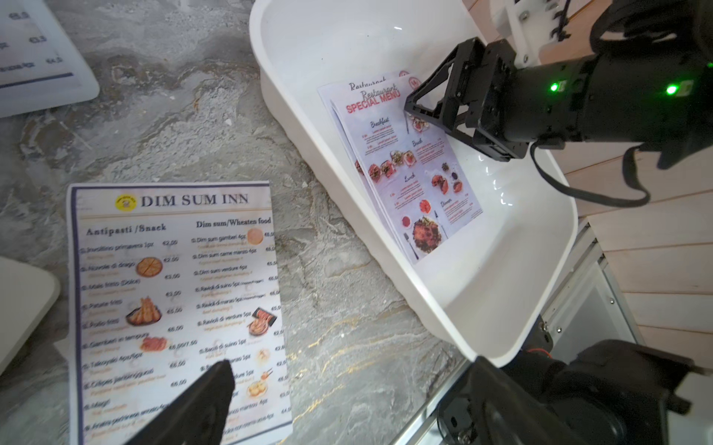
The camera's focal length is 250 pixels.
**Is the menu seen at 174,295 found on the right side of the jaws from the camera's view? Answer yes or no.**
no

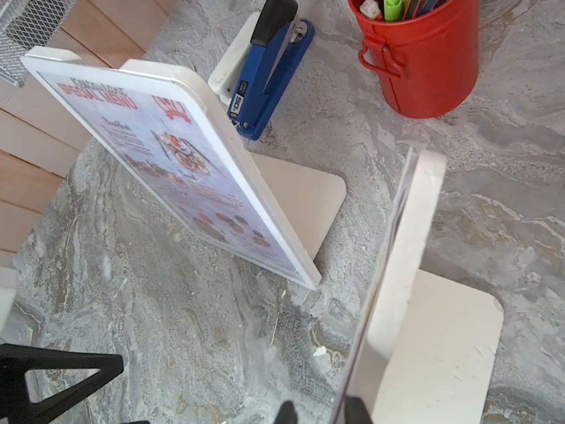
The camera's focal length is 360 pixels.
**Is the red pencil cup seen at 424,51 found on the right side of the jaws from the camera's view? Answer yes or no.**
yes

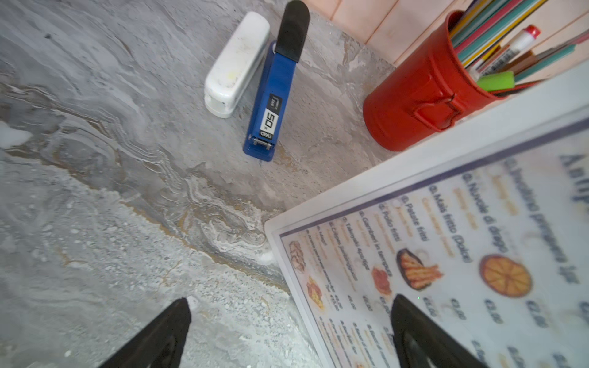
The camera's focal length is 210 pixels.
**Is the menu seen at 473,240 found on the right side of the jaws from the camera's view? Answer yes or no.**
yes

